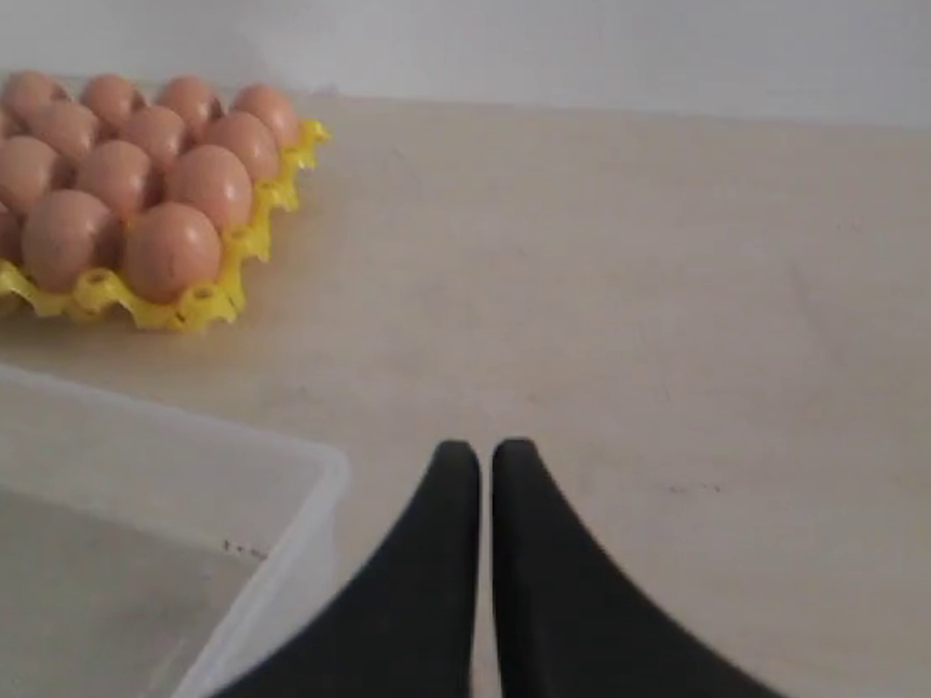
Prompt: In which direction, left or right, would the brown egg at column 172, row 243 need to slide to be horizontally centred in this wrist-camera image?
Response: right

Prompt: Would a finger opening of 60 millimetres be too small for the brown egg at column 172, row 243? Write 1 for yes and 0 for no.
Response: 0

